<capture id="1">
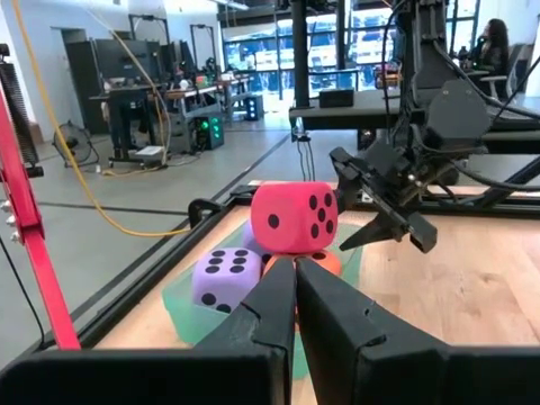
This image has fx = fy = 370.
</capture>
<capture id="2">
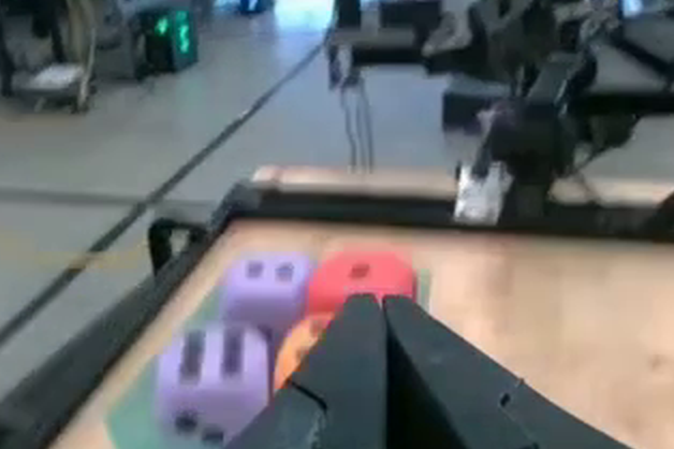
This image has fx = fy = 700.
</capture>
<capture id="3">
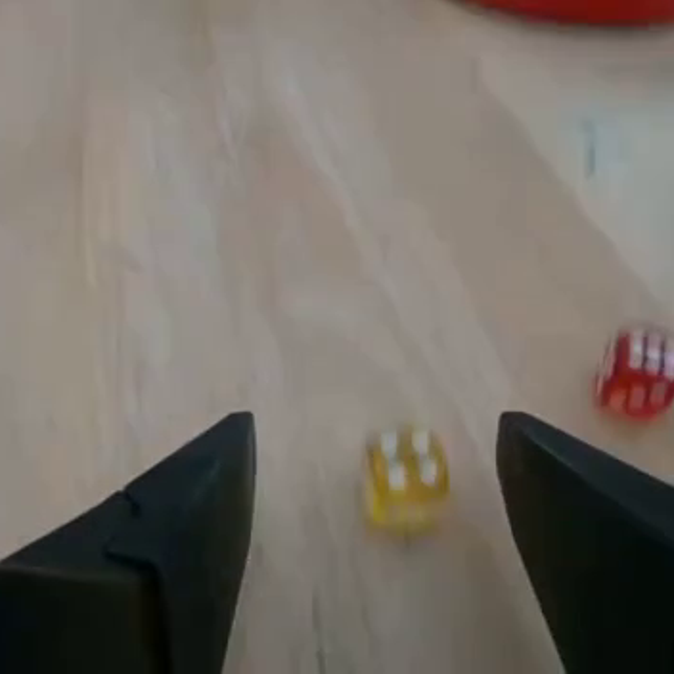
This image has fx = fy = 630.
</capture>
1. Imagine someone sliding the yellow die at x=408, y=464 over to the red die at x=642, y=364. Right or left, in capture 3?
Right
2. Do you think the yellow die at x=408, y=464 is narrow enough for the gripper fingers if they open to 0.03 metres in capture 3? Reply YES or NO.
YES
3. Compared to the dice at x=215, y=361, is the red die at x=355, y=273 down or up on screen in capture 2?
Up
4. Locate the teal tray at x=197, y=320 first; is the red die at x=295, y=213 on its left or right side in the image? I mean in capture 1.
Right
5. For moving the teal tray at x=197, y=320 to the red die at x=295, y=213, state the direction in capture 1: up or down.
Up
